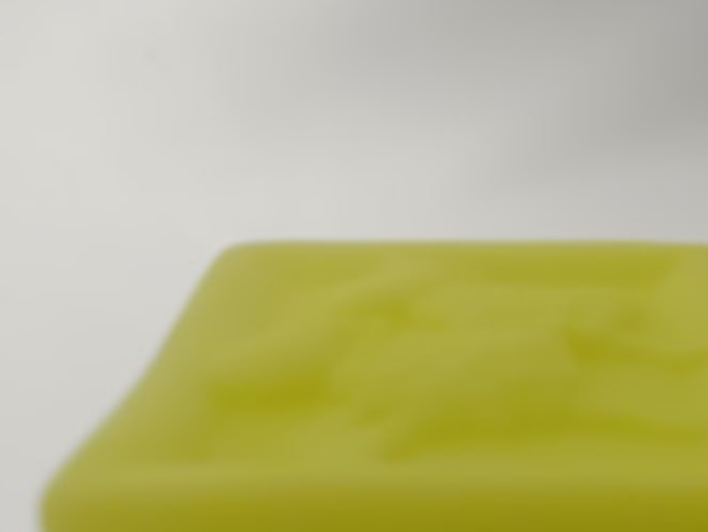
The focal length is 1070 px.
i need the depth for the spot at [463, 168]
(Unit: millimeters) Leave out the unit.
301
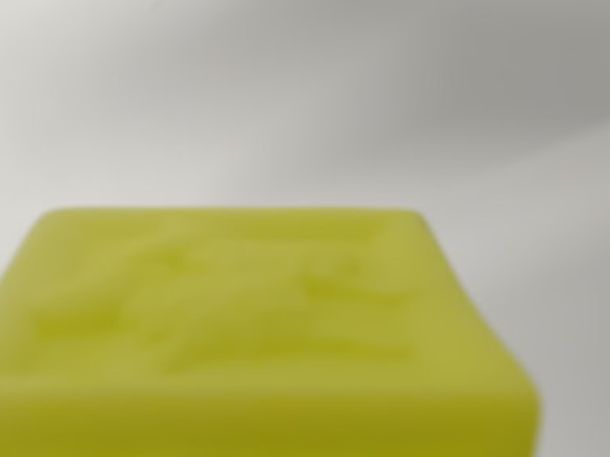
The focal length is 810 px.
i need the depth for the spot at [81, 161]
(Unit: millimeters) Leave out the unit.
253
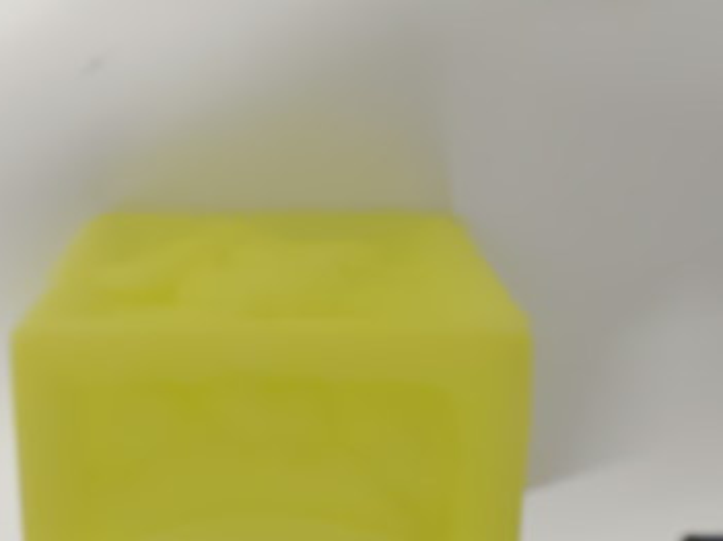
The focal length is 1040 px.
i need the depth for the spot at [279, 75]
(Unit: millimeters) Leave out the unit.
151
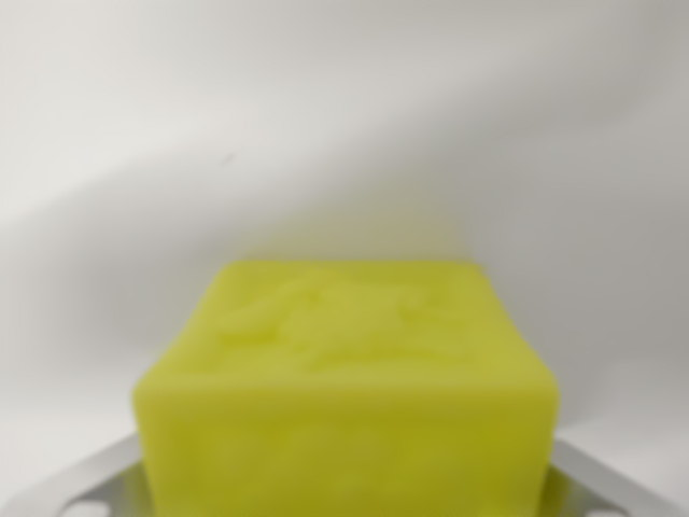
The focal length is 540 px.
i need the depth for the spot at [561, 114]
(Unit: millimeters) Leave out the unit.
110
